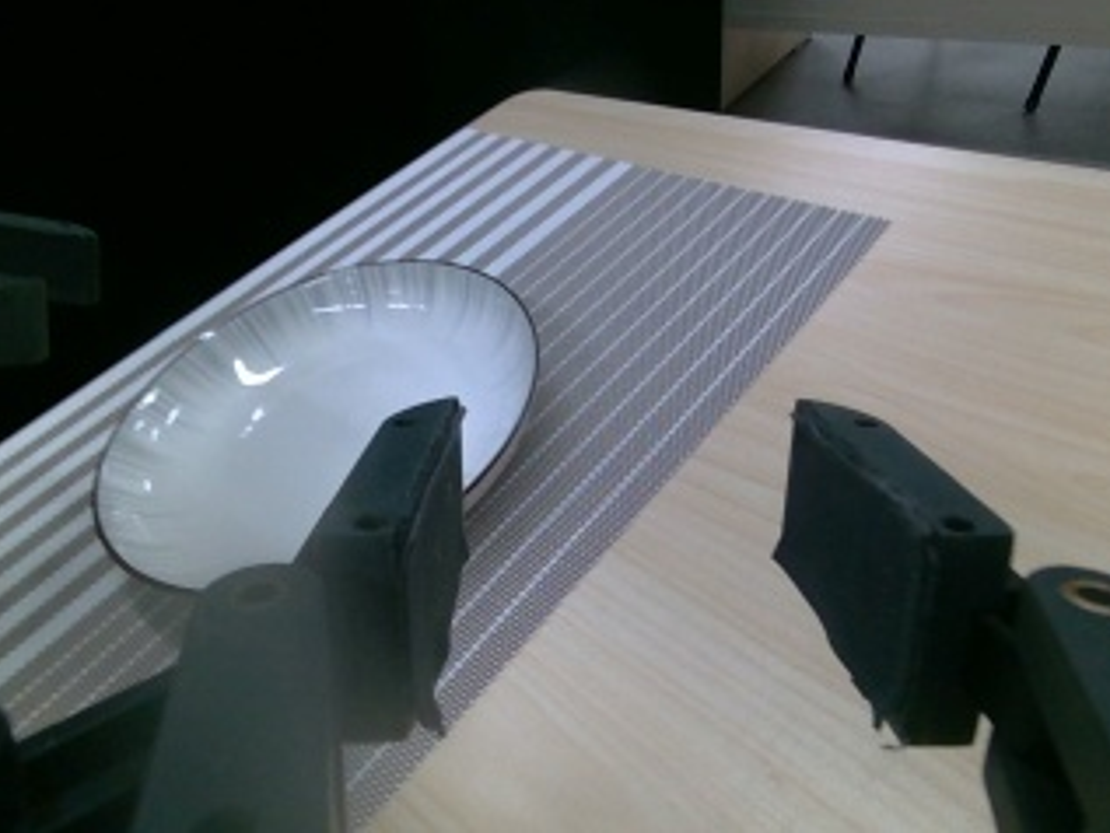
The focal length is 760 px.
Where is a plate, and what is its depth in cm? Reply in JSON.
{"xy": [393, 334], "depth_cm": 35.2}
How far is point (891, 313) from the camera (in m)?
0.306
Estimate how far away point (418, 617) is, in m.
0.076
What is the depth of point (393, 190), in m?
0.484
